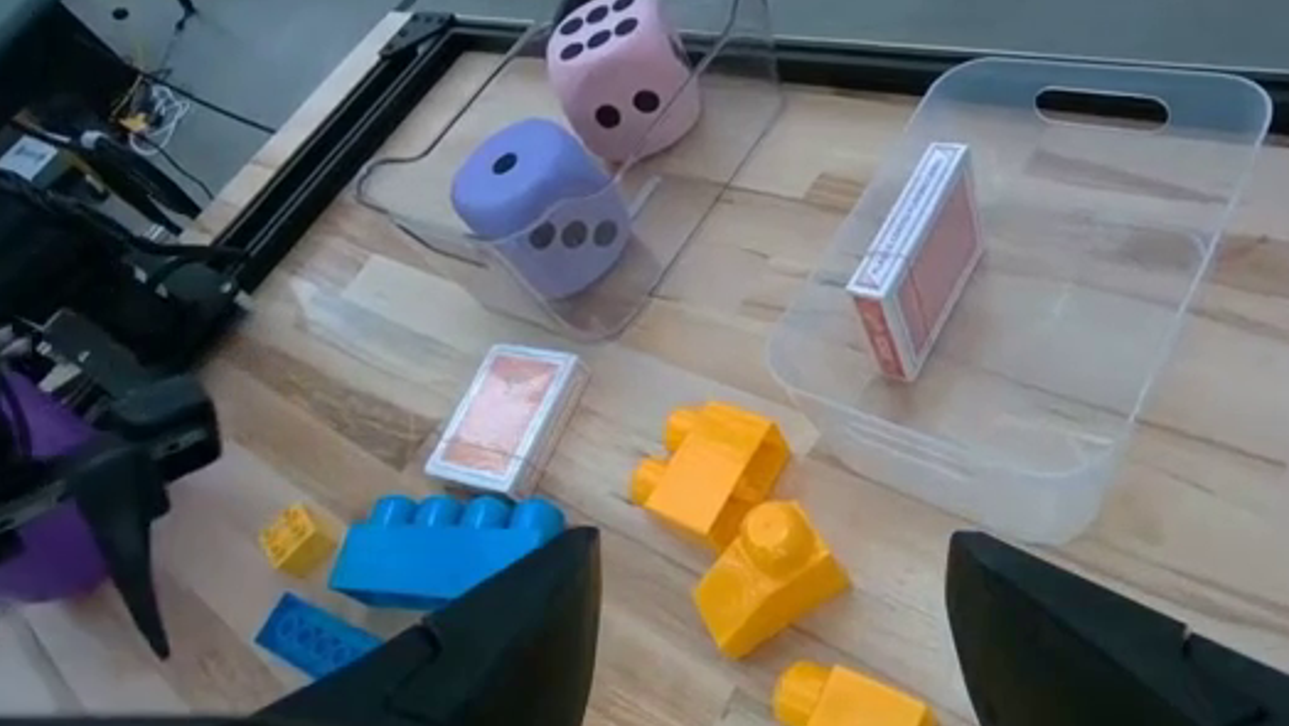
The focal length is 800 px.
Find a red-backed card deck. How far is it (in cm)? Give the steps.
Location: (517, 404)
Edge pixels: (473, 489), (543, 350)
Size in the image = sqrt((543 - 473)^2 + (489 - 350)^2) = 156 px
Real size ≈ 9.1 cm
Depth = focal length * real size / size in the image = 800 * 9.1 / 156 = 46.7 cm
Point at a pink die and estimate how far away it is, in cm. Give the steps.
Location: (621, 79)
Edge pixels: (561, 105), (680, 50)
Size in the image = sqrt((680 - 561)^2 + (105 - 50)^2) = 131 px
Real size ≈ 8.4 cm
Depth = focal length * real size / size in the image = 800 * 8.4 / 131 = 51.3 cm
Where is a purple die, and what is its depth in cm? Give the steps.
Location: (535, 195)
Edge pixels: (482, 144), (607, 269)
Size in the image = sqrt((607 - 482)^2 + (269 - 144)^2) = 177 px
Real size ≈ 10.5 cm
Depth = focal length * real size / size in the image = 800 * 10.5 / 177 = 47.5 cm
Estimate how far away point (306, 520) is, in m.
0.475
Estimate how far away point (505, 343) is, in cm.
52.0
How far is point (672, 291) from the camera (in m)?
0.487
